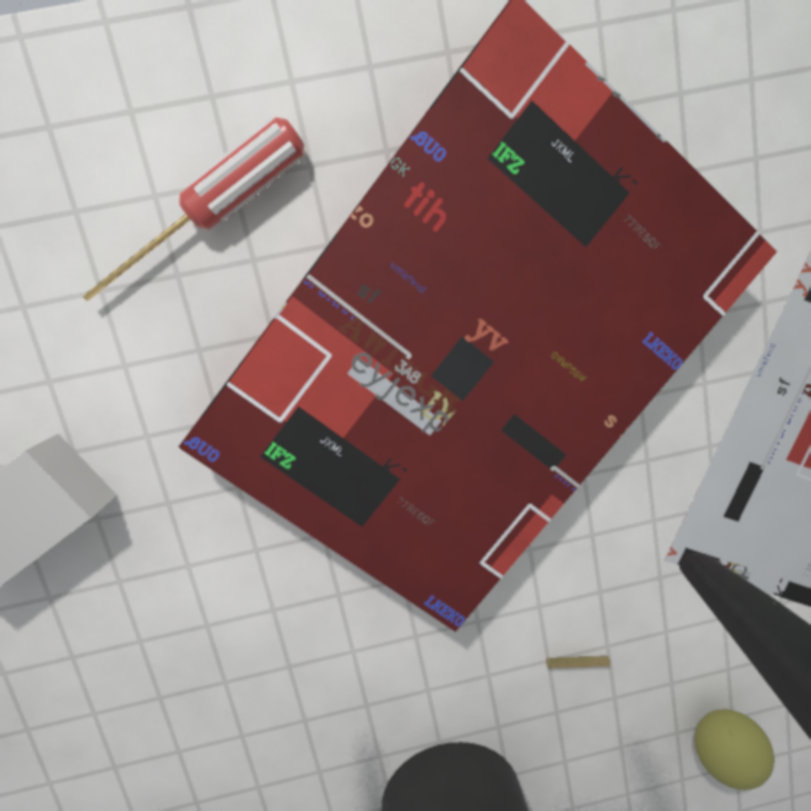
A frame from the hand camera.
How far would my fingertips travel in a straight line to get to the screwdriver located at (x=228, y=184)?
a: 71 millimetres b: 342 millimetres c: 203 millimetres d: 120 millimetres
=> c
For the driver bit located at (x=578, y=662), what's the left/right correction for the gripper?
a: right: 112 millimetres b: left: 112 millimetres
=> a
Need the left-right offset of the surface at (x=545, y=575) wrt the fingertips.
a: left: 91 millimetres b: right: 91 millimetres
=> b
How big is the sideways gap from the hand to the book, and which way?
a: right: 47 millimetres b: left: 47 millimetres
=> a
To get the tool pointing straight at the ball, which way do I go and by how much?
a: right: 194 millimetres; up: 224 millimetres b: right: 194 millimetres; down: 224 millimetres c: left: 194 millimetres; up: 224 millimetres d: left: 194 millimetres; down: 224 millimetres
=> b
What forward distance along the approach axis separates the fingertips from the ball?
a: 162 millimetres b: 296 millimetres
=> a
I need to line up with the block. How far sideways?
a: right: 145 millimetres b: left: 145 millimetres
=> b
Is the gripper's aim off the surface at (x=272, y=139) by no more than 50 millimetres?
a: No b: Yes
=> a
